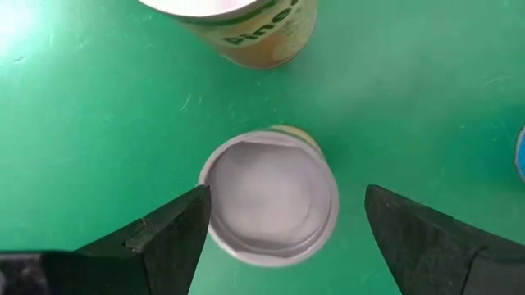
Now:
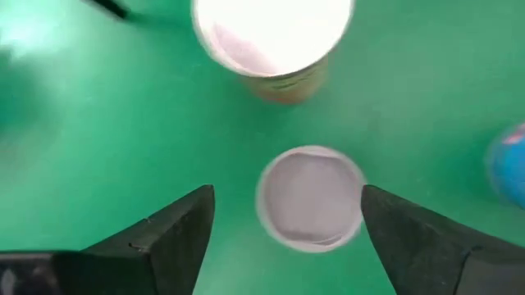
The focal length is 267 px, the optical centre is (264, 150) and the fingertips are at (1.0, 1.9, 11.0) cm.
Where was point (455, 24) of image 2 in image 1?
out of view
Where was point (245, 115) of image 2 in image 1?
[212, 85]
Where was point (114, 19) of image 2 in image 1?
out of view
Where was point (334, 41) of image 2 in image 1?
out of view
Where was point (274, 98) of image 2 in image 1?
[240, 59]
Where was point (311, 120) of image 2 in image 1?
[295, 90]
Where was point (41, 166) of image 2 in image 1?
out of view
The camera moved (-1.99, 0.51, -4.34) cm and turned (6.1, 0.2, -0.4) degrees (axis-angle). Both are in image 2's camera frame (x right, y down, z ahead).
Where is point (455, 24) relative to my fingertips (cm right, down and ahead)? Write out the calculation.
Same point in image 1: out of view, so can't triangulate
Depth: about 19.2 cm
Right of the camera: about 14.0 cm
Down from the camera: about -9.2 cm
Offset = (right, down, depth) - fingertips = (14.0, -9.2, 19.2) - (1.0, 1.9, 11.0) = (13.0, -11.1, 8.2) cm
If I closed now, would that point be between the fingertips? no
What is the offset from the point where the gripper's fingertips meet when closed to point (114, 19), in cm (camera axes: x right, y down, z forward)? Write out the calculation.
Same point in image 1: out of view, so can't triangulate
Depth: about 22.4 cm
Right of the camera: about -12.8 cm
Down from the camera: about -11.2 cm
Offset = (right, down, depth) - fingertips = (-12.8, -11.2, 22.4) - (1.0, 1.9, 11.0) = (-13.8, -13.1, 11.4) cm
If I closed now, would that point be between the fingertips? no
